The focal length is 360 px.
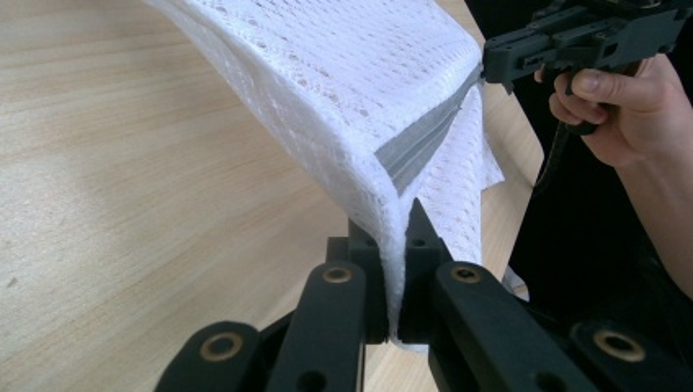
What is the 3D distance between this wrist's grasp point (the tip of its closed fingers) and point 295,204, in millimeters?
58

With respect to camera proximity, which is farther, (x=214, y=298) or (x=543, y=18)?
(x=543, y=18)

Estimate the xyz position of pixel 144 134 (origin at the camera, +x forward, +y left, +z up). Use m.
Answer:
(0.124, 0.071, 0.022)

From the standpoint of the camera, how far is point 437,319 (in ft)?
0.240

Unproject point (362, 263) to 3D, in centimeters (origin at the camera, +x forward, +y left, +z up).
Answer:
(8.1, -0.3, -1.5)

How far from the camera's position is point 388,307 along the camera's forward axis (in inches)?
3.24

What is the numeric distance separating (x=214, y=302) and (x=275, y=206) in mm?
47

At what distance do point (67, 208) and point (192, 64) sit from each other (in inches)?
2.96

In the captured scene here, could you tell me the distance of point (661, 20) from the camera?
21.4cm

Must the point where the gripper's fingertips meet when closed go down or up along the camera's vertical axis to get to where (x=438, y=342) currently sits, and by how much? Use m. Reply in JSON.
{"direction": "down", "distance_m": 0.023}

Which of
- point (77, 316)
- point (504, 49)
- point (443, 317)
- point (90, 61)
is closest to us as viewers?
point (443, 317)

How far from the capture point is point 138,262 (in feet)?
0.362

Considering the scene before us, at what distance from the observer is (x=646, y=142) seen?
26.3 centimetres

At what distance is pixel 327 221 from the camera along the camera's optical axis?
0.172 metres

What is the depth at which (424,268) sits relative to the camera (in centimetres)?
8.1

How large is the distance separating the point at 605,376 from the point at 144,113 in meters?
0.144

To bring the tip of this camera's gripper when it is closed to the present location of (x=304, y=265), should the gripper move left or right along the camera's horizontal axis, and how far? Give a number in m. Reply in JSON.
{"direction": "left", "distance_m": 0.028}

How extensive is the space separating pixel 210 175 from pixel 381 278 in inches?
3.38

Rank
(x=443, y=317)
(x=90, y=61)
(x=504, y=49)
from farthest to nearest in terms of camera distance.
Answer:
(x=504, y=49)
(x=90, y=61)
(x=443, y=317)

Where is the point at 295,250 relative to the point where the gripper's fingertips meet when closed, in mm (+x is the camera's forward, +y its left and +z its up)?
(40, 32, -16)

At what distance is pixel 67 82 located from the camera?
0.112 meters

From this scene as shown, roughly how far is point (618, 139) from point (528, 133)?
0.771 ft

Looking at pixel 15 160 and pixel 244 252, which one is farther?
pixel 244 252

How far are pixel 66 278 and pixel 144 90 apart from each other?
0.069 metres

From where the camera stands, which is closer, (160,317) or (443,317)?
(443,317)

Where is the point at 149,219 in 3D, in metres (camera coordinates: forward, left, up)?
(0.116, 0.065, -0.008)

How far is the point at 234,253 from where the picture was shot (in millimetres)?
134
